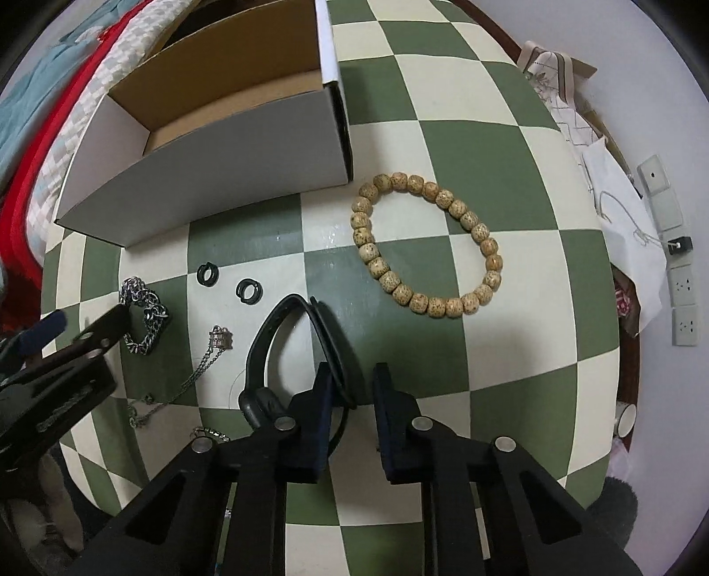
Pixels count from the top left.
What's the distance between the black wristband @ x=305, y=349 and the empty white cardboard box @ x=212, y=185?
96 mm

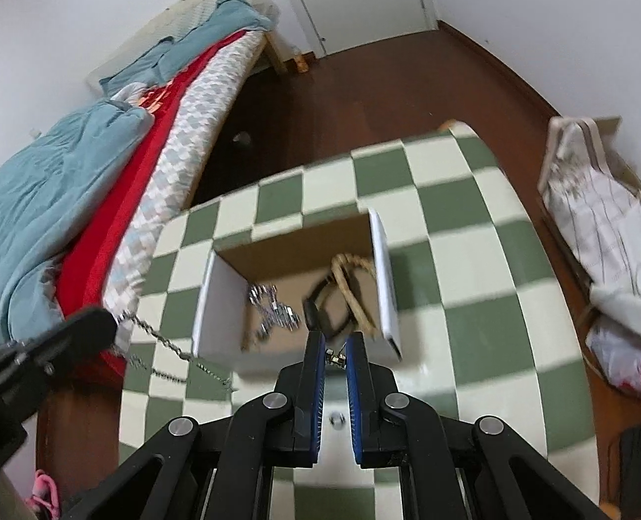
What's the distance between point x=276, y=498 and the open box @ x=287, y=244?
258 mm

